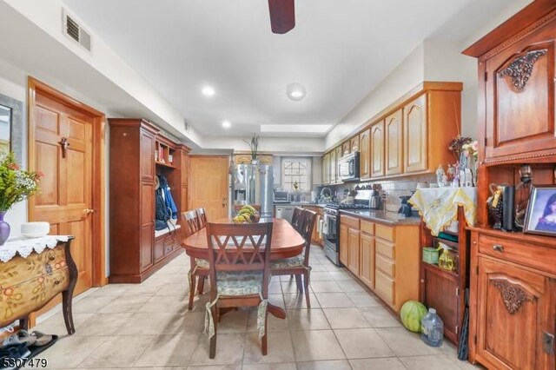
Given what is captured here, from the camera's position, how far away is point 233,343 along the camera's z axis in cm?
188

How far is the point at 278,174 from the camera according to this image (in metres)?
6.29

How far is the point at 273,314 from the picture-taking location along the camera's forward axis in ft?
7.22

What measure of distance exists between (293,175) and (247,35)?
4412 millimetres

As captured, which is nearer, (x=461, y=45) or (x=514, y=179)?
(x=514, y=179)

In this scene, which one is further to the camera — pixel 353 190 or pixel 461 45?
pixel 353 190

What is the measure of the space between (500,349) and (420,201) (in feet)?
3.34

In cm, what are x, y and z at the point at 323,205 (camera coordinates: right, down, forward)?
(87, 39, 471)

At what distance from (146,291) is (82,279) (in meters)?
0.70

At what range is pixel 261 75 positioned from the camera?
288cm

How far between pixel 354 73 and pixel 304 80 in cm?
58

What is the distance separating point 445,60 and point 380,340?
2485 millimetres

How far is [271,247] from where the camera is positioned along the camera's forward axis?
70.7 inches

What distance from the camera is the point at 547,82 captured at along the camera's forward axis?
1248 millimetres

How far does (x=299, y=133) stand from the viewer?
541 centimetres

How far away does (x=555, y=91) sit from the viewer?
1.22 m

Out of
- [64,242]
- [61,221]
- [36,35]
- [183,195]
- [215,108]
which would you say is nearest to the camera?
[36,35]

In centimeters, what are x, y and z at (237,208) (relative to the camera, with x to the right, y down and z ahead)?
(-82, 47, 500)

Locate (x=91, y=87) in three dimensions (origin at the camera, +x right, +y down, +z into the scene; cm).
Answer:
(-184, -97, 245)

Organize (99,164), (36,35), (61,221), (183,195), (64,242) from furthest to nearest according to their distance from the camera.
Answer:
(183,195)
(99,164)
(61,221)
(64,242)
(36,35)

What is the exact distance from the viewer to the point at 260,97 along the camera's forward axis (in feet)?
11.5

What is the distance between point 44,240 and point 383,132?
136 inches

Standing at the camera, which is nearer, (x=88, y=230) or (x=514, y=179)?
(x=514, y=179)
